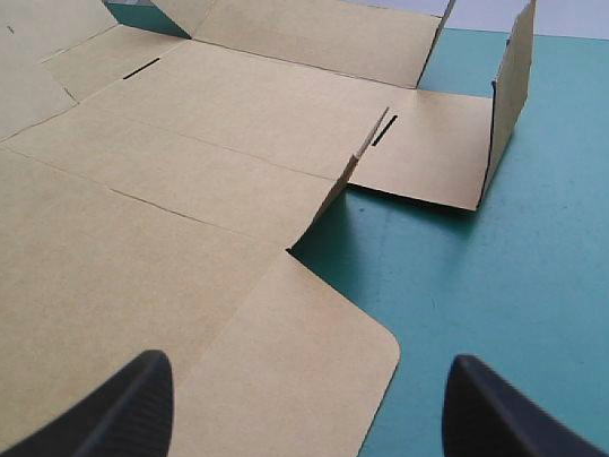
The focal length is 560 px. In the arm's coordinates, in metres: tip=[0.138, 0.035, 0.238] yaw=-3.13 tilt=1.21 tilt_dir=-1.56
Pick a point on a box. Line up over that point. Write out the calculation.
Box: pixel (168, 205)
Where the gripper would land: below the picture
Error right in the picture ≈ -0.102 m
Error up in the picture ≈ 0.265 m
Picture right, in the arm's axes = (cos(yaw), sin(yaw)) = (cos(-3.13), sin(-3.13)) = (-1.000, -0.012)
Picture up, in the arm's axes = (-sin(yaw), cos(yaw)) = (0.012, -1.000)
Move = error right × picture right + error up × picture up = -0.102 × (-1.000, -0.012) + 0.265 × (0.012, -1.000) = (0.105, -0.264) m
Goal = tip + move = (0.138, 0.035) + (0.105, -0.264) = (0.243, -0.229) m
Distance to move = √(0.105² + (-0.264)²) = 0.284 m
Already lined up (within 0.02 m)? 0.284 ≥ 0.02, so no
